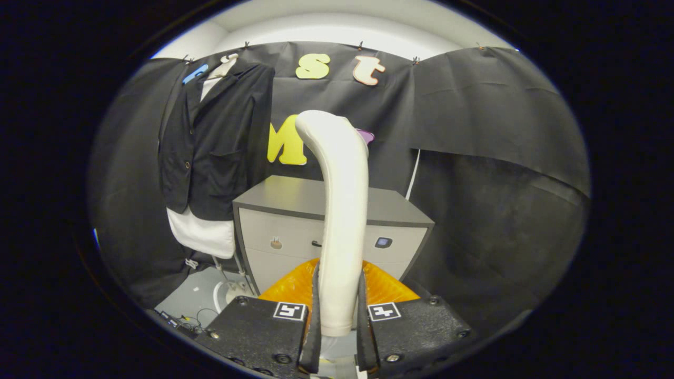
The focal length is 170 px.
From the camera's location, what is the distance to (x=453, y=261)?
626mm

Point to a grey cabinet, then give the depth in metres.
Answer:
(295, 205), 0.424 metres

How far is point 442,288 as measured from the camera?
636 millimetres

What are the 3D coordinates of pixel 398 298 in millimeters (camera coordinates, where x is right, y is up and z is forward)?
(33, -71, 75)

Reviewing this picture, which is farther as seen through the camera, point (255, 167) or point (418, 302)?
point (255, 167)

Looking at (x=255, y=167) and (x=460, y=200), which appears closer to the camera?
(x=255, y=167)

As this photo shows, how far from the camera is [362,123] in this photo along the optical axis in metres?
0.906

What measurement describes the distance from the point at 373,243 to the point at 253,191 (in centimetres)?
39.2

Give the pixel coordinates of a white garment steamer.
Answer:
(341, 210)

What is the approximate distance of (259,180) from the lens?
1.808 ft

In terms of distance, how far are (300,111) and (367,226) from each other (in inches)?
31.58

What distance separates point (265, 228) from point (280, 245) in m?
0.070

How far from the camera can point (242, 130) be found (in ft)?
1.316

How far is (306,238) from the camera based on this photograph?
0.420 metres

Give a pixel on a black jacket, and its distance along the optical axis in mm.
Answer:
(215, 142), 382 mm

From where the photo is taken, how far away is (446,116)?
1.947 feet

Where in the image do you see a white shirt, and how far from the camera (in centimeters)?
(202, 234), 42.3 centimeters

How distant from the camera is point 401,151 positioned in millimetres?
964

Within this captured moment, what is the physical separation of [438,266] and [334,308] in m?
0.896

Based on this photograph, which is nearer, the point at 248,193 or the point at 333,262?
the point at 333,262

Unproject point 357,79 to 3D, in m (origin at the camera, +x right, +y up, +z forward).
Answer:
(0.091, 0.763, 0.781)
